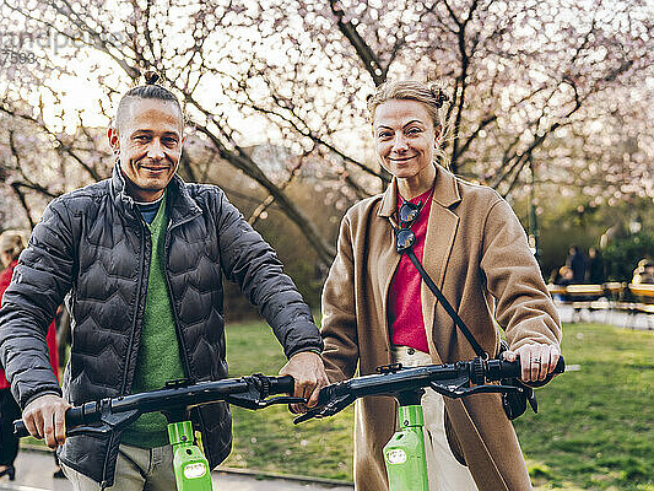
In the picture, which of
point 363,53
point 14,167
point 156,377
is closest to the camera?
point 156,377

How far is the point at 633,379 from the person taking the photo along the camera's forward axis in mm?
10243

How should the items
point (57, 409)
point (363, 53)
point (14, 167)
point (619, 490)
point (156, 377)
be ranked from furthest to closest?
point (14, 167) > point (363, 53) > point (619, 490) > point (156, 377) > point (57, 409)

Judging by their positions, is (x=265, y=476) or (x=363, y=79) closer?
(x=265, y=476)

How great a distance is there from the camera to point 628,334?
595 inches

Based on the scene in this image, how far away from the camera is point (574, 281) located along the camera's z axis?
20964 millimetres

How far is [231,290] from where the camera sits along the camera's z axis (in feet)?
67.1

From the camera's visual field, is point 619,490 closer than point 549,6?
Yes

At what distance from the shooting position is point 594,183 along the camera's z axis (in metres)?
17.2

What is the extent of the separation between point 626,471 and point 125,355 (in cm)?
501

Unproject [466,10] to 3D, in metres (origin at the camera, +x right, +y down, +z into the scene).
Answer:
(1.30, -2.19, 7.91)

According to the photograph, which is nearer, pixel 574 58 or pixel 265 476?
pixel 265 476

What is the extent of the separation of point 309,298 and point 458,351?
18179mm

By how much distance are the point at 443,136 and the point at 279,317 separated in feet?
3.42

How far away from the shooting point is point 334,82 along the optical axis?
8.42 m

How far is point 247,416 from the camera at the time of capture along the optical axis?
30.0 feet

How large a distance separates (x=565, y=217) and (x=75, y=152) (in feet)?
73.6

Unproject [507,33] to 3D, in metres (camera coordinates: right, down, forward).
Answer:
(1.79, -2.11, 8.47)

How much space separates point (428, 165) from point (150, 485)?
4.46 ft

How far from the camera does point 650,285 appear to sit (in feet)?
55.1

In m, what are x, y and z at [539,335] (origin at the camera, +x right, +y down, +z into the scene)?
(0.60, 0.25, 2.39)

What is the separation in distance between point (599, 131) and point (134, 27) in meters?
8.29

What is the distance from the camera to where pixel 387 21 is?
7983 millimetres
